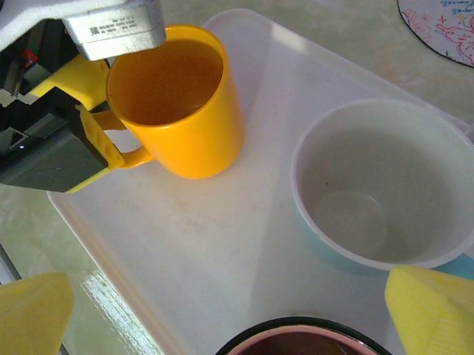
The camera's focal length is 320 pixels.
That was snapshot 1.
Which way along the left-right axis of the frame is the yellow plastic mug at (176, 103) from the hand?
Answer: left
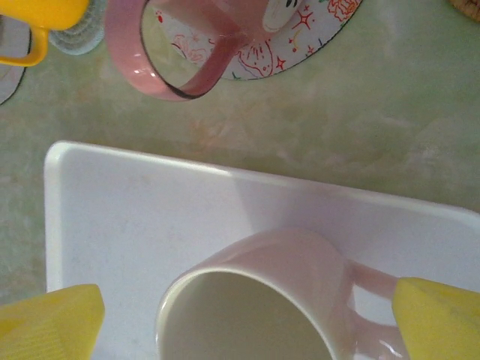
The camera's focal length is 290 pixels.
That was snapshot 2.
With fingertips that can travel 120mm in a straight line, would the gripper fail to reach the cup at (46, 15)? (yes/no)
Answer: yes
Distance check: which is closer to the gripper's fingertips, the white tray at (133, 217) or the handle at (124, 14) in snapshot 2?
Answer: the handle
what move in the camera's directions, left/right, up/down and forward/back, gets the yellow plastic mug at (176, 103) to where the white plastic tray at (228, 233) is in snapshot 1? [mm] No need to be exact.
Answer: right 46mm, down 107mm and back 30mm
